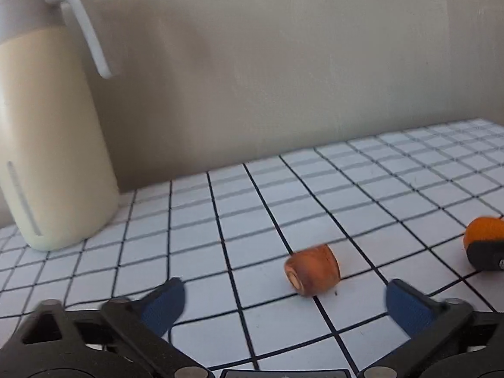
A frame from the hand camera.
> Image-space vertical direction needed to move the mottled orange-brown fruit located at column 311, row 269 onto the tall cream thermos jug: up or down?
Up
> Is the tall cream thermos jug to the left or right of the mottled orange-brown fruit located at column 311, row 269 in the image?
Left
> Does the mottled orange-brown fruit located at column 311, row 269 have a width smaller than 20 millimetres? Answer yes or no.
No
